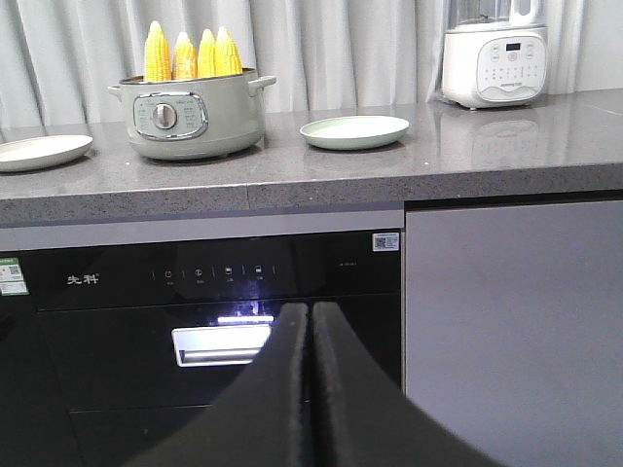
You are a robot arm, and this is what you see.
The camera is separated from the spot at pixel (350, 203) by 0.700 m.
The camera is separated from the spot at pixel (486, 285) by 0.755 m.
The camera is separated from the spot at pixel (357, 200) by 0.696 m.
